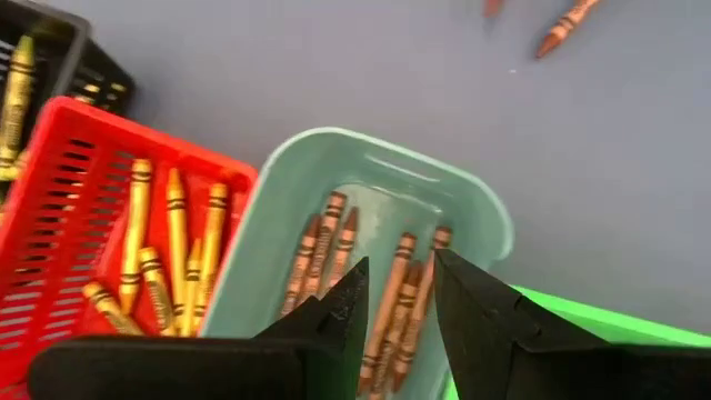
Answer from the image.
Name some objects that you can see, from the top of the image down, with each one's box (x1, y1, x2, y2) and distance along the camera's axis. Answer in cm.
1. brown crayon: [537, 0, 599, 59]; 18.8 cm
2. black plastic basket: [0, 0, 134, 148]; 16.8 cm
3. yellow crayon: [0, 36, 34, 180]; 22.2 cm
4. red plastic basket: [0, 98, 257, 397]; 18.9 cm
5. teal plastic bin: [201, 128, 513, 400]; 19.5 cm
6. yellow crayon: [119, 159, 152, 314]; 21.0 cm
7. yellow crayon: [167, 168, 188, 329]; 20.8 cm
8. yellow crayon: [193, 183, 228, 329]; 20.4 cm
9. brown crayon: [299, 191, 347, 304]; 19.5 cm
10. brown crayon: [280, 214, 321, 317]; 19.5 cm
11. brown crayon: [393, 226, 452, 392]; 18.6 cm
12. brown crayon: [358, 232, 417, 393]; 19.0 cm
13. yellow crayon: [179, 239, 204, 337]; 20.1 cm
14. yellow crayon: [139, 247, 176, 337]; 20.5 cm
15. brown crayon: [369, 261, 423, 400]; 18.8 cm
16. yellow crayon: [82, 282, 143, 336]; 20.9 cm

